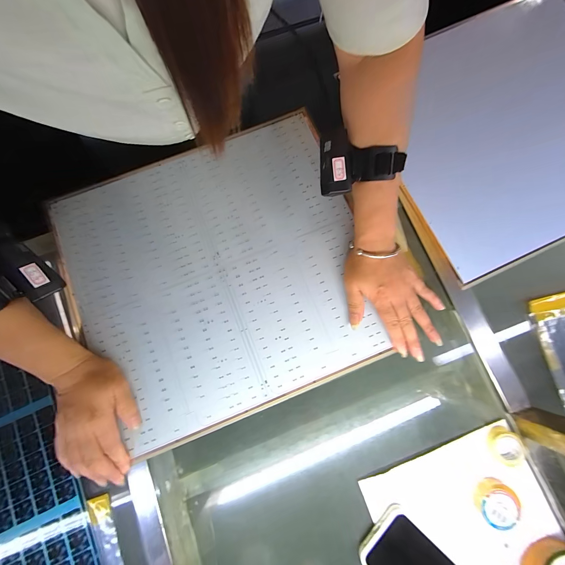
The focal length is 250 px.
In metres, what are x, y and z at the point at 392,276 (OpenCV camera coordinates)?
(0.151, -0.008, 0.344)

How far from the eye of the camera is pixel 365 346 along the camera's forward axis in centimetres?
35.6

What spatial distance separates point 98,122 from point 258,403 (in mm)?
381

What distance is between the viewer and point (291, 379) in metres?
0.35

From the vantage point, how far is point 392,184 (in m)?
0.31

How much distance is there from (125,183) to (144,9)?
0.30 meters

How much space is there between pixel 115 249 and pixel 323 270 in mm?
322

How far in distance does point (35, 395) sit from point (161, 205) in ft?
1.07

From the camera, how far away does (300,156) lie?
411 millimetres

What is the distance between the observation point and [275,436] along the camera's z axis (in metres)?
0.34

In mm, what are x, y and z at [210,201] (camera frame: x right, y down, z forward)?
(-114, -128, 399)

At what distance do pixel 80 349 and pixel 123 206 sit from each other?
0.22m

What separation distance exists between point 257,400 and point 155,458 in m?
0.15

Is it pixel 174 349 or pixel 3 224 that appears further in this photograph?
pixel 3 224

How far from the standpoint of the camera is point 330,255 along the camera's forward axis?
38.2 cm

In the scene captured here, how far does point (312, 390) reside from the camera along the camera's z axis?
35.1cm

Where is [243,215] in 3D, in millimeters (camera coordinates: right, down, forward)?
(-61, -105, 394)

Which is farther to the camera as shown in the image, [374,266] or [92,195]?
[92,195]

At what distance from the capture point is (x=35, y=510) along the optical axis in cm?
32.6

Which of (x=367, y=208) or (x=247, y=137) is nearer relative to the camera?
(x=367, y=208)

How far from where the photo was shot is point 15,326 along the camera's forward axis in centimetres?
27.3
